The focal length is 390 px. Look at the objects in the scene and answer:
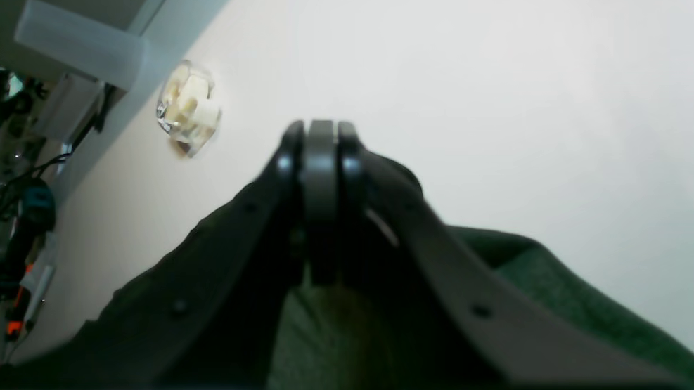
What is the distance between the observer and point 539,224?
149 millimetres

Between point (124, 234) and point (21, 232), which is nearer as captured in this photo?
point (124, 234)

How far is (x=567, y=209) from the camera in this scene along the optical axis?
0.471 ft

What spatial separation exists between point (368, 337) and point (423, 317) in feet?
0.41

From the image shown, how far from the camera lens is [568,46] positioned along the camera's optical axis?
0.15 m

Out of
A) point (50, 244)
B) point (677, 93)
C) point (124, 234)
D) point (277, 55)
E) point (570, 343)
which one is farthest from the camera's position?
point (50, 244)

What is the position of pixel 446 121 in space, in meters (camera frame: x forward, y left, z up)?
(0.185, -0.047, 0.036)

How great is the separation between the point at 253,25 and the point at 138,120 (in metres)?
0.25

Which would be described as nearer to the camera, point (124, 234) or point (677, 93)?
point (677, 93)

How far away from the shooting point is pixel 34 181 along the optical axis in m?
0.71

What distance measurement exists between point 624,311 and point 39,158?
3.573ft

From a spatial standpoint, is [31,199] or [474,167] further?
[31,199]

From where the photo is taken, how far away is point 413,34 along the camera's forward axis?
0.21 m

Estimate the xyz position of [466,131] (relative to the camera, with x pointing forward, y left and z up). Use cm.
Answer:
(17.7, -5.4, 2.9)

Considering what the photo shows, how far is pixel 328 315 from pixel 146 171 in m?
0.33

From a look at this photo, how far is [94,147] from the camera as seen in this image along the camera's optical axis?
60.4 centimetres

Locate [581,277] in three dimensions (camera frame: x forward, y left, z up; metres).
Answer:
(0.137, -0.081, -0.028)

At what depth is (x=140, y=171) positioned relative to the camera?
443 mm

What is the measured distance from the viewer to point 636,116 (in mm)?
135

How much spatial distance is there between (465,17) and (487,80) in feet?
0.13

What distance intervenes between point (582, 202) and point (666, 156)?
0.03 meters

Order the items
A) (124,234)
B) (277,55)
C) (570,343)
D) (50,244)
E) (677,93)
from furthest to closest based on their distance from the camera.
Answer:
1. (50,244)
2. (124,234)
3. (277,55)
4. (677,93)
5. (570,343)

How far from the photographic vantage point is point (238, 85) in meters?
0.33
